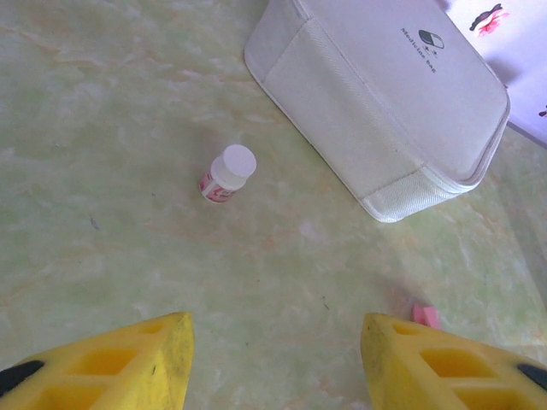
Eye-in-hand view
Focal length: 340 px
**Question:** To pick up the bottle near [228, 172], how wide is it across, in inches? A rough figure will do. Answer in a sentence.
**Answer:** The real-world width of the bottle near [228, 172] is close to 1 inch.

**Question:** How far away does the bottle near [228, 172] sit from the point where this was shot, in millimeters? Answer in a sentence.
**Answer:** The bottle near [228, 172] is at a depth of 231 millimeters.

